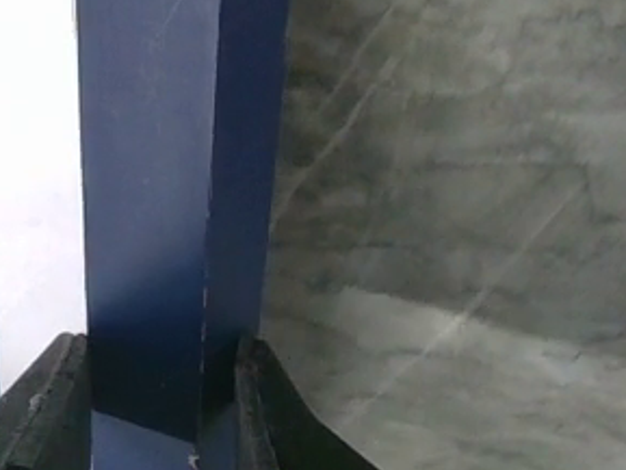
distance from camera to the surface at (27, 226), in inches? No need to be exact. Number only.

6

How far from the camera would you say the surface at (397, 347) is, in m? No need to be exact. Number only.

0.17

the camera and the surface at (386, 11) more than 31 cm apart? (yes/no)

No

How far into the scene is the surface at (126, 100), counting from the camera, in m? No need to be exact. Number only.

0.13

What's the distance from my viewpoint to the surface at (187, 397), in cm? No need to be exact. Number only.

14

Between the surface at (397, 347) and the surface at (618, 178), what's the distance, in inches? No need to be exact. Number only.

2

